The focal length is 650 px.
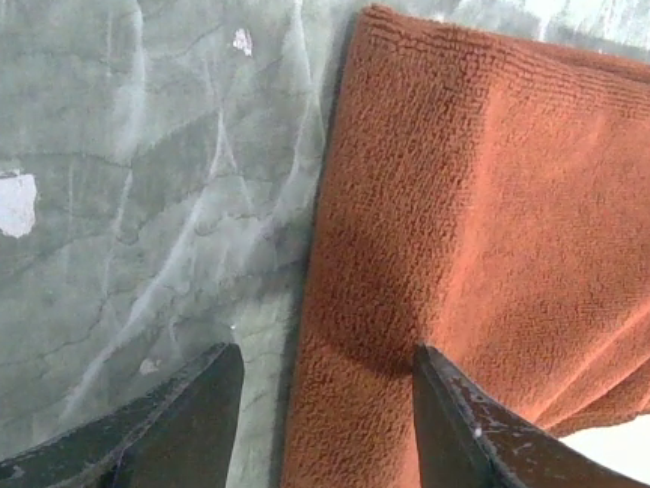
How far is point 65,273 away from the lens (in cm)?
12.1

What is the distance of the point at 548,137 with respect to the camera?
0.176 metres

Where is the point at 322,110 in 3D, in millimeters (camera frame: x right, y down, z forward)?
(0, -29, 147)

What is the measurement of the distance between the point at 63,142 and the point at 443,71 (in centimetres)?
7.7

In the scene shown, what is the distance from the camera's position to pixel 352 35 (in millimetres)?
145

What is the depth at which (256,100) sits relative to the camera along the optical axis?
135 mm

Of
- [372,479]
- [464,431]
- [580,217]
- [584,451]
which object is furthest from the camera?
[584,451]

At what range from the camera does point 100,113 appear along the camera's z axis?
4.58 inches

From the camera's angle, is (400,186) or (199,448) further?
(400,186)

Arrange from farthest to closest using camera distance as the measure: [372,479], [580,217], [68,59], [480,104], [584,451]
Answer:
[584,451], [580,217], [372,479], [480,104], [68,59]

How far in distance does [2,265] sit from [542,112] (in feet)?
0.428

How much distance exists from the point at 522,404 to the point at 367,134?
12.0 centimetres

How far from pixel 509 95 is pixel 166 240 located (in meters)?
0.086

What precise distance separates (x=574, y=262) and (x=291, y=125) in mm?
118

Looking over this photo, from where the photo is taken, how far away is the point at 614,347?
24.7 centimetres

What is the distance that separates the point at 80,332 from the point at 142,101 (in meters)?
0.046

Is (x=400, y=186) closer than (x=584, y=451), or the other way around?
(x=400, y=186)

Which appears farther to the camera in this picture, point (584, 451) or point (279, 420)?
point (584, 451)

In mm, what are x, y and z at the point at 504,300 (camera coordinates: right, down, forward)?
(55, 17, 196)

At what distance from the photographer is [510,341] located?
0.670 feet

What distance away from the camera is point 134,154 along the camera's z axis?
12.3 cm

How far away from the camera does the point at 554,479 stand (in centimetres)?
7.2

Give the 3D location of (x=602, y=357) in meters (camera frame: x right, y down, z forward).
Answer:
(0.107, 0.044, 0.244)
